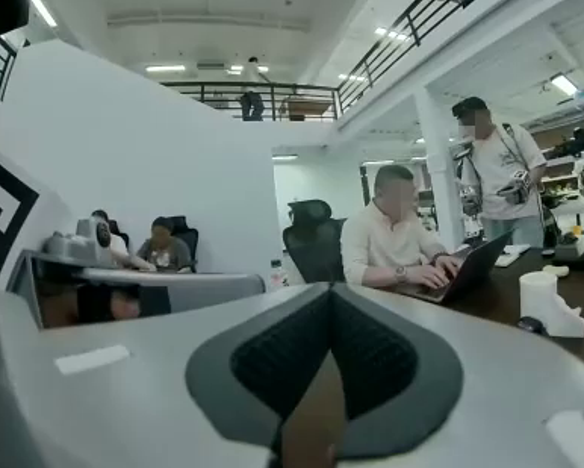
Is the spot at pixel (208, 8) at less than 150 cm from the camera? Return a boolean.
False
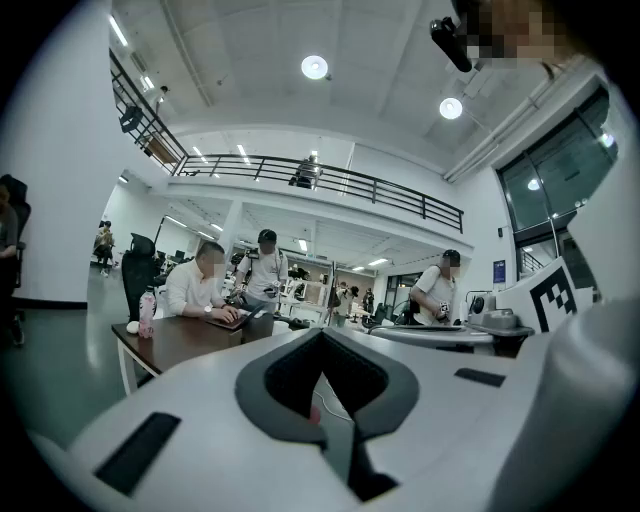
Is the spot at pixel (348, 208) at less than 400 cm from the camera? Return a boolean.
True
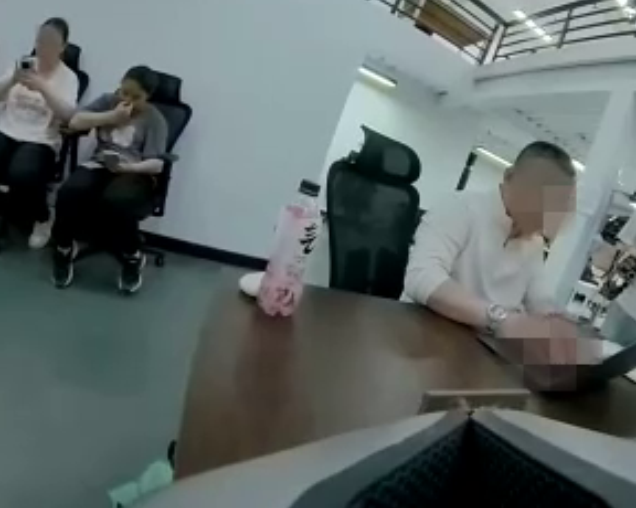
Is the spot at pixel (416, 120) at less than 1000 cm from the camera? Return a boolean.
True
